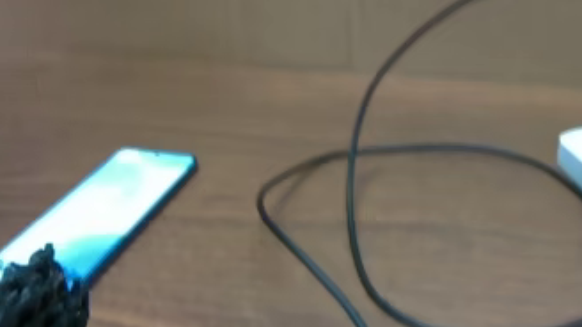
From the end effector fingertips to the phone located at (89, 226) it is 367 millimeters.
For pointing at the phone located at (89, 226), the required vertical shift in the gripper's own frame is down.
